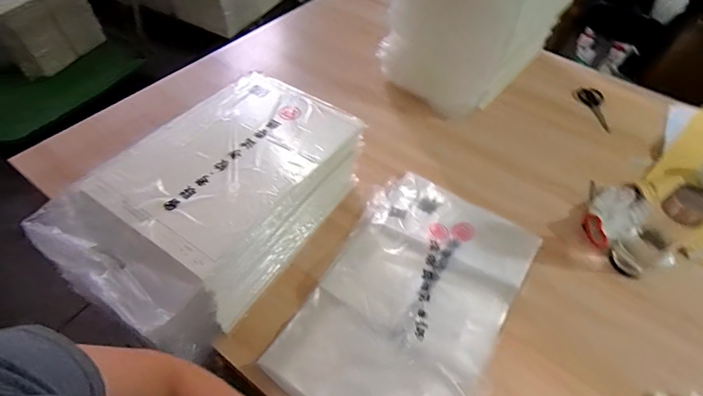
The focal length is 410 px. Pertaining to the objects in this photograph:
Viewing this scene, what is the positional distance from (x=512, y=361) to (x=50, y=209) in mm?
713

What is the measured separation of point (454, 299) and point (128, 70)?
7.525 feet

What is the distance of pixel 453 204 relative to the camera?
82.2cm

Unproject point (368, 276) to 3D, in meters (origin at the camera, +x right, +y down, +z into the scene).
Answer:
(0.029, 0.135, 0.706)

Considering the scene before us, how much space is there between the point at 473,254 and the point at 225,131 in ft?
1.600

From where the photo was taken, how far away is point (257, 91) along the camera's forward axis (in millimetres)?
752

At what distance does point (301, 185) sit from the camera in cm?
63.7

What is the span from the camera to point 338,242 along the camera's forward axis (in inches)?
30.62

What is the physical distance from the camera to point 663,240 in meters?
0.689

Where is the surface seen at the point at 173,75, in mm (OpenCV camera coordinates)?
(-458, -316, 1050)

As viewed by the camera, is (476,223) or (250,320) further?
(476,223)

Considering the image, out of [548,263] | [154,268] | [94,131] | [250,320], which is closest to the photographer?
[154,268]

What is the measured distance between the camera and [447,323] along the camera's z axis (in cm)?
63.9

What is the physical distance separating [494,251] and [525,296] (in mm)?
95

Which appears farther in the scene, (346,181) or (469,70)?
(469,70)

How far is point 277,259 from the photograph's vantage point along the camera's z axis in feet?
2.298

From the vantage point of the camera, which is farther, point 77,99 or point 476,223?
point 77,99

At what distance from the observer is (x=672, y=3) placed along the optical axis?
166.2cm

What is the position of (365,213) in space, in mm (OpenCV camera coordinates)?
(28, 31, 800)

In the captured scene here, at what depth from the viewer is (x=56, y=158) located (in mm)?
825

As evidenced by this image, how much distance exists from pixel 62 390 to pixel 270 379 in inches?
15.13

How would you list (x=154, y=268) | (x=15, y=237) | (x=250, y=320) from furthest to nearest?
1. (x=15, y=237)
2. (x=250, y=320)
3. (x=154, y=268)

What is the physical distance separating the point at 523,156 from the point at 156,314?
79.1 centimetres
